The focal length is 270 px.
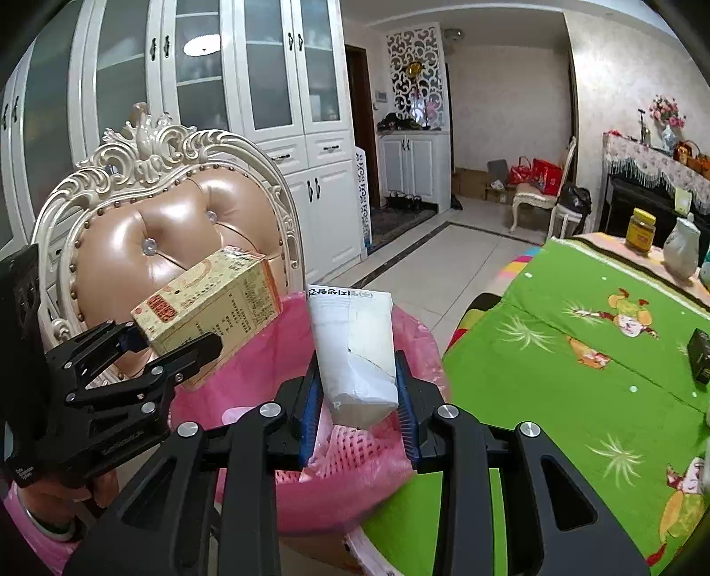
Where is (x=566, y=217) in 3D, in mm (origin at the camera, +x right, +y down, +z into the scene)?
(1742, -629, 1721)

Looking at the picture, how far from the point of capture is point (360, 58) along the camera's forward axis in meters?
2.291

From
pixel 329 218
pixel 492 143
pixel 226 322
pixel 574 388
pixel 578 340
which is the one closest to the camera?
pixel 226 322

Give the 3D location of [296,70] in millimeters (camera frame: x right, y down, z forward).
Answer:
(-342, -1250, 1132)

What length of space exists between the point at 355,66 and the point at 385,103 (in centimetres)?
65.5

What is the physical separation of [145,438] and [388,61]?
3916mm

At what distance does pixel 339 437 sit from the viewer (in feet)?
0.792

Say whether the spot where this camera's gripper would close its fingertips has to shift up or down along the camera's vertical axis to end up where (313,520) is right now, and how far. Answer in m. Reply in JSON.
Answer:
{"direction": "down", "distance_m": 0.105}

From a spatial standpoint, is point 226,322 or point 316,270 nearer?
point 226,322

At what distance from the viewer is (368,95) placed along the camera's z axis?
2586 mm

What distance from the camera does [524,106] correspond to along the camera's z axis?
245.0 cm

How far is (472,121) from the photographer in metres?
3.114

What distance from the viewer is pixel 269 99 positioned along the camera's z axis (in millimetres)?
1108

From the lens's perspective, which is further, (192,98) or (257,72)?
(257,72)

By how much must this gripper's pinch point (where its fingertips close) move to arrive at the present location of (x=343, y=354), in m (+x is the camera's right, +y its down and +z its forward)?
(-0.006, -0.013, -0.028)

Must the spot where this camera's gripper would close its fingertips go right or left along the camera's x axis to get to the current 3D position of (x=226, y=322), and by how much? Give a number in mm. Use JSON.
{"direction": "left", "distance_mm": 84}

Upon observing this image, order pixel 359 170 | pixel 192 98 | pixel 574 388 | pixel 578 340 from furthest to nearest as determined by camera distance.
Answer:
pixel 359 170
pixel 192 98
pixel 578 340
pixel 574 388

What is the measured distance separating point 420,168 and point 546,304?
2983 millimetres

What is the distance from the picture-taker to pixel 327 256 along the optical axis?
1831mm

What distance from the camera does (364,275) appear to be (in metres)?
1.978

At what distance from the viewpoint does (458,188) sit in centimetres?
369.9

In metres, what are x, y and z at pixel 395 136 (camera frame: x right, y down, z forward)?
(0.445, -1.856, 2.842)

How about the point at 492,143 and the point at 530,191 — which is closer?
the point at 530,191

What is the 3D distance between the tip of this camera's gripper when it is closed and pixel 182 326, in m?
0.104

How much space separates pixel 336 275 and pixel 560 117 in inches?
135.05

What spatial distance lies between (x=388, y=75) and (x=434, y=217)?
1.996 metres

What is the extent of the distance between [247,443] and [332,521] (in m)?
0.131
